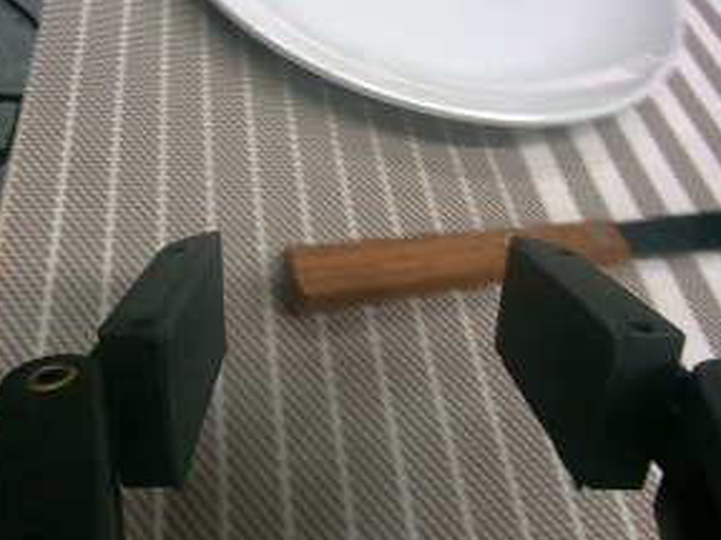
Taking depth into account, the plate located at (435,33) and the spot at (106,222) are 13.8 cm apart.
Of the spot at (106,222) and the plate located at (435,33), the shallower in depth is the spot at (106,222).
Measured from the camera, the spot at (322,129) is 16.7 cm away.
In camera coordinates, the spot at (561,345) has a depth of 8.5 cm.
